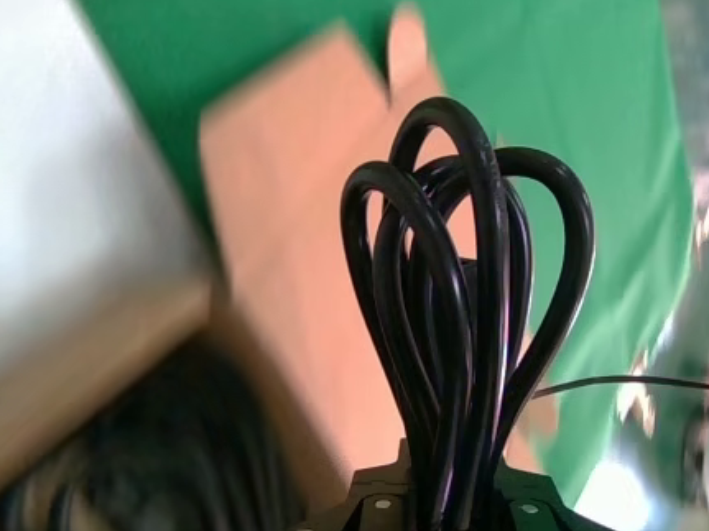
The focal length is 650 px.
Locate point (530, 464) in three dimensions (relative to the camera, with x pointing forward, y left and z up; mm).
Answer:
(445, -122, -137)

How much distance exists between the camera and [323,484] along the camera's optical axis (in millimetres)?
256

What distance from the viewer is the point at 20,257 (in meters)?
0.217

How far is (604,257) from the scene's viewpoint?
21.81 inches

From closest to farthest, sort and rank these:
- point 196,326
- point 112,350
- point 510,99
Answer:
point 112,350 → point 196,326 → point 510,99

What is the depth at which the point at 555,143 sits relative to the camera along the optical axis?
482 mm

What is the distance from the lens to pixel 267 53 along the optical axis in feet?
0.928

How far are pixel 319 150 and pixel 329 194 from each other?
2.1 cm

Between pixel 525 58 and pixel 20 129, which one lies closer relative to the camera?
pixel 20 129

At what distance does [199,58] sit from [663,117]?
1.834 ft

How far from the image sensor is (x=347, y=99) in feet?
1.017

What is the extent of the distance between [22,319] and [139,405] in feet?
0.151

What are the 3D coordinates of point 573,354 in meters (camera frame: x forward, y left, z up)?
(0.513, -0.177, -0.072)

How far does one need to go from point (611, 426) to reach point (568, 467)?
0.086 m

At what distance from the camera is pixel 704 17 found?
3.351 metres

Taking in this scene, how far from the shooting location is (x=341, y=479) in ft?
0.823

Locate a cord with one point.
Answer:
[453,319]

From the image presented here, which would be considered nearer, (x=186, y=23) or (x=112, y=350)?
(x=112, y=350)
